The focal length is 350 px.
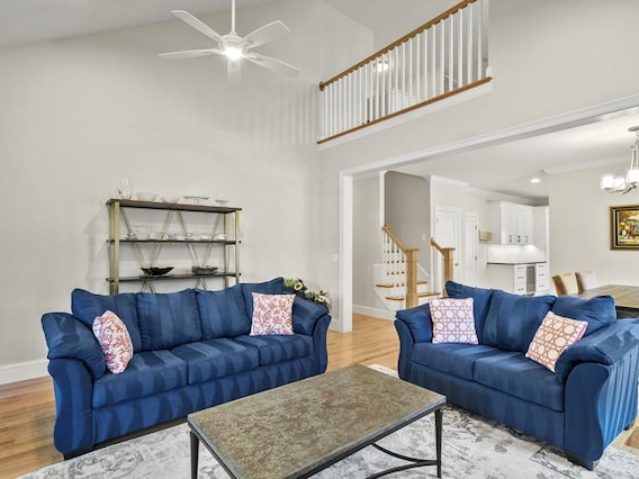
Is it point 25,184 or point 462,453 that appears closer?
point 462,453

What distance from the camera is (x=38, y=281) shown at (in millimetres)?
3733

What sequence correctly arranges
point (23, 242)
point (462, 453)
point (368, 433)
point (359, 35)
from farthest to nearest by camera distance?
point (359, 35) > point (23, 242) > point (462, 453) > point (368, 433)

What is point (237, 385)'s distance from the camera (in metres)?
2.87

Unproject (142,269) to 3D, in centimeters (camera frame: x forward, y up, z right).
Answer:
(427, -36, -211)

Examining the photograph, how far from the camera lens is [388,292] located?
631 centimetres

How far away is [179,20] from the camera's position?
4.51 metres

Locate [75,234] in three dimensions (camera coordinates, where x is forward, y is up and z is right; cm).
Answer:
(392, 6, -266)

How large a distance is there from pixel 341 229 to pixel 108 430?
3.85 meters

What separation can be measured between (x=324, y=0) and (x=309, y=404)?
250 inches

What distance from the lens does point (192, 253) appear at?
4.70m

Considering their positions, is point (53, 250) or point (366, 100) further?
point (366, 100)

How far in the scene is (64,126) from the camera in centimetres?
386

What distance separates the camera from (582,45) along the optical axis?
9.47ft

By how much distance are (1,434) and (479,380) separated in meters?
3.45

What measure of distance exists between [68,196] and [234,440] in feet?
11.6

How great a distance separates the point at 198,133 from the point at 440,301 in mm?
3718

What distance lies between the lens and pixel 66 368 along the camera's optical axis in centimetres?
215

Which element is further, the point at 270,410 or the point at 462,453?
the point at 462,453

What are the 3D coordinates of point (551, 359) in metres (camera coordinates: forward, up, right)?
(2.36, -0.81, 1.58)

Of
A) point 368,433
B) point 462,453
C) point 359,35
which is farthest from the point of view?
point 359,35

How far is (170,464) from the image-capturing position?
2131 mm

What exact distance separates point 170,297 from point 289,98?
3.81 meters
